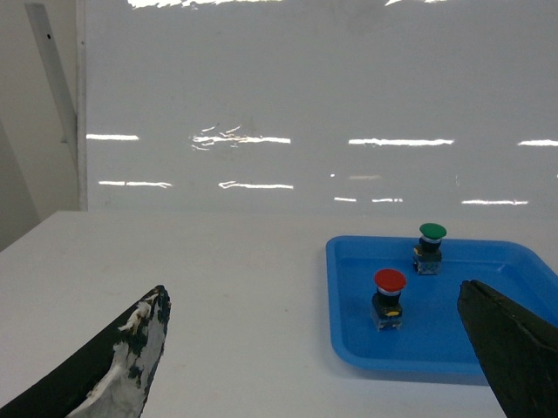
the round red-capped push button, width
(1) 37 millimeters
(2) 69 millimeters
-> 1
